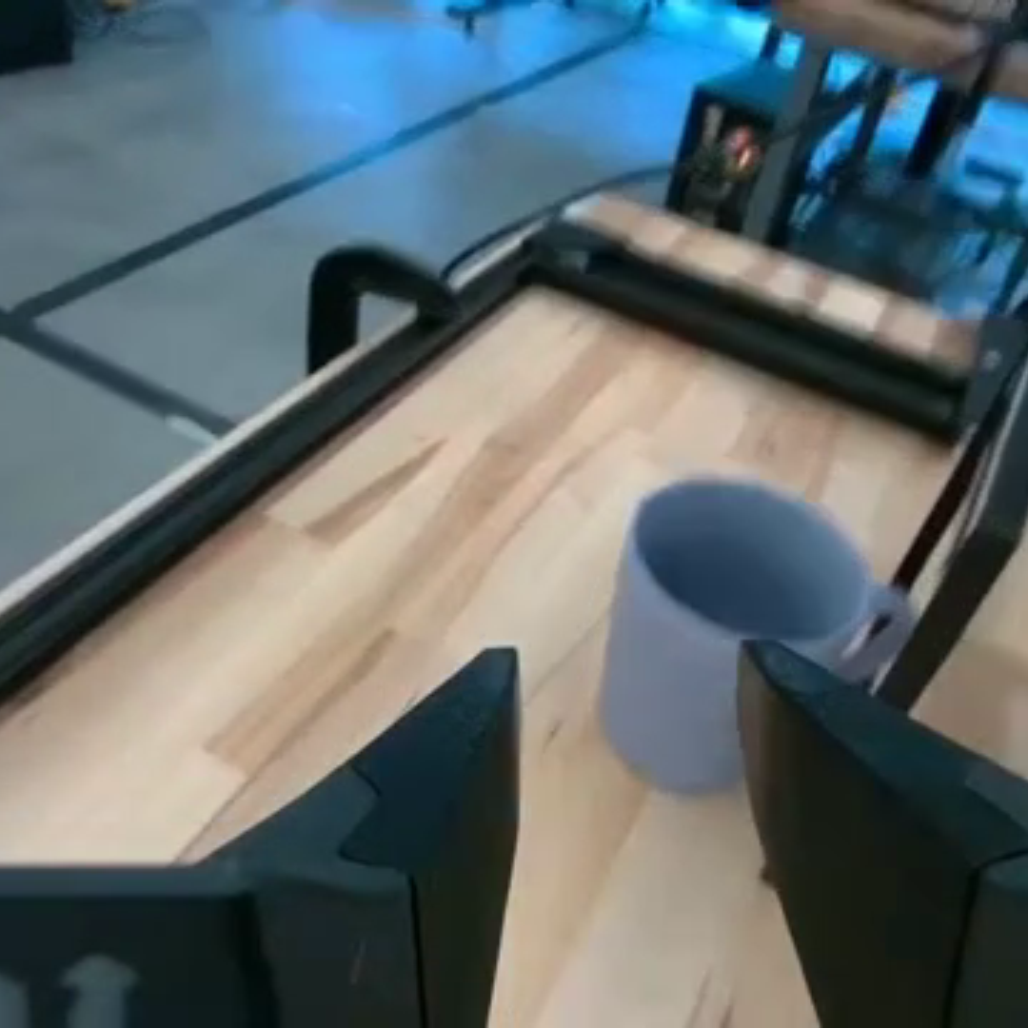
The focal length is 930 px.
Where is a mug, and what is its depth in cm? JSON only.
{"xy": [743, 569], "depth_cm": 36.9}
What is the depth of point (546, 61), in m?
3.86
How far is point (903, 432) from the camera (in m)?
0.59
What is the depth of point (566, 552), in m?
0.46
